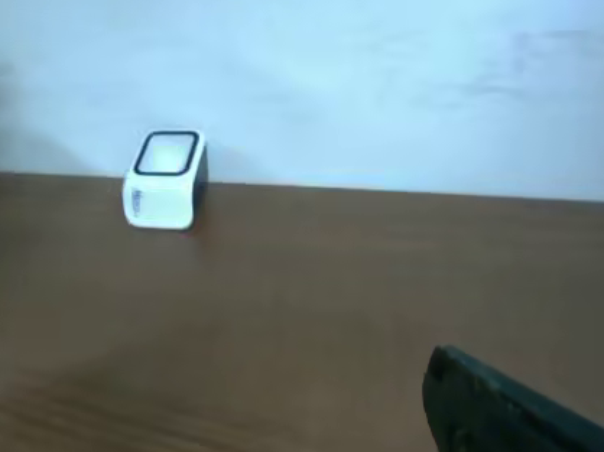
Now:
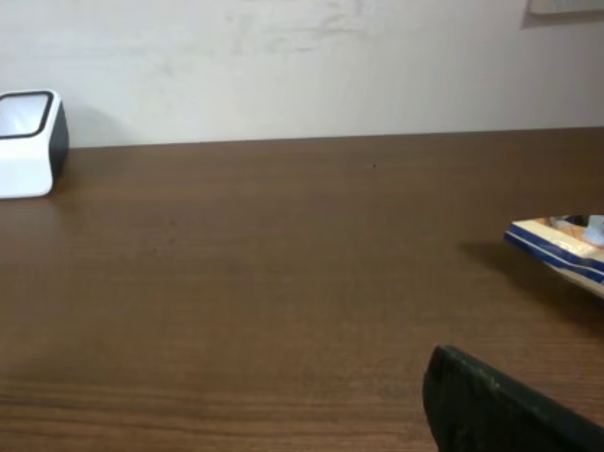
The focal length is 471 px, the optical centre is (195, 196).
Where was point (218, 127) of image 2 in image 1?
[353, 176]
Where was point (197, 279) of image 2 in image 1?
[326, 337]
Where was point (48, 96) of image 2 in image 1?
[194, 136]
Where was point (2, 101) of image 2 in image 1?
[153, 138]
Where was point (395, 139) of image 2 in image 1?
[550, 205]
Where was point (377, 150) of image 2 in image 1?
[528, 217]
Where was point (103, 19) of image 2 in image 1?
[251, 69]
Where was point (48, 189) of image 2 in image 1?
[188, 225]
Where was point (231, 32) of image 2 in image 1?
[377, 86]
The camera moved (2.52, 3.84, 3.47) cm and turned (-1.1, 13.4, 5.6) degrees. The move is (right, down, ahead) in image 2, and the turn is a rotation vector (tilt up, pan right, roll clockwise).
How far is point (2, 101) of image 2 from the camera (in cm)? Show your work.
Match in image 1: (153, 138)
Lens distortion: small
Without the rotation = (153, 138) rotated by (1.1, -13.4, -5.6) degrees = (31, 136)
Parallax in y = 136 - 101 = 35 px
Pixels from centre = 136 - 196 = -60 px
Depth = (focal length * move down - pixels from centre * move ahead) / parallax = (471 * 3.84 - (-60) * 3.47) / 35 = (1808.64 - (-208.2)) / 35 = 2016.84 / 35 = 57.6 cm
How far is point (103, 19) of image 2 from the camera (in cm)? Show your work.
Match in image 1: (251, 69)
Lens distortion: small
Without the rotation = (251, 69) rotated by (1.1, -13.4, -5.6) degrees = (127, 59)
Parallax in y = 59 - 19 = 40 px
Pixels from centre = 59 - 196 = -137 px
Depth = (focal length * move down - pixels from centre * move ahead) / parallax = (471 * 3.84 - (-137) * 3.47) / 40 = (1808.64 - (-475.39)) / 40 = 2284.03 / 40 = 57.1 cm
